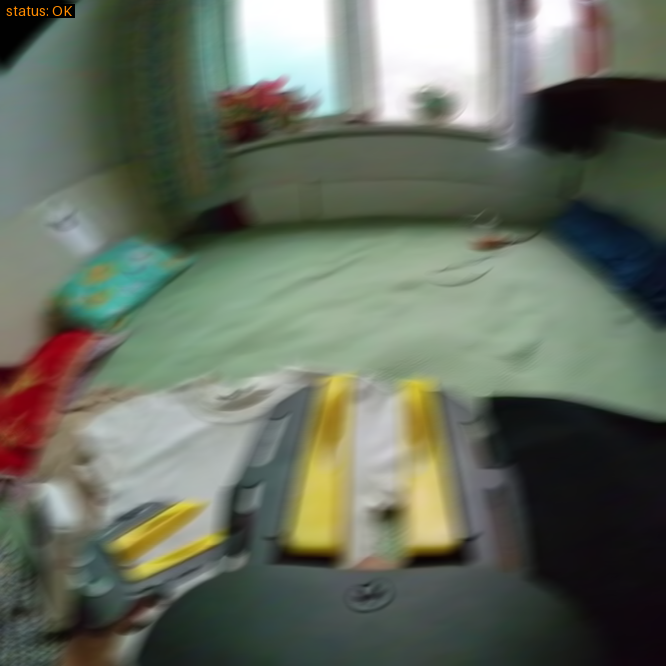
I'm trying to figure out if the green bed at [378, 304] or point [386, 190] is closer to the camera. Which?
the green bed at [378, 304]

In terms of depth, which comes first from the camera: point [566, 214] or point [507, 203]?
point [566, 214]

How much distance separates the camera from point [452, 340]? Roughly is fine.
0.6 metres

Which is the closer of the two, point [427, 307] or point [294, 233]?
point [427, 307]

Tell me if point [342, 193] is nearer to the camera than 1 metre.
no

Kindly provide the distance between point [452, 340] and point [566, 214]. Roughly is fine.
1.3 metres

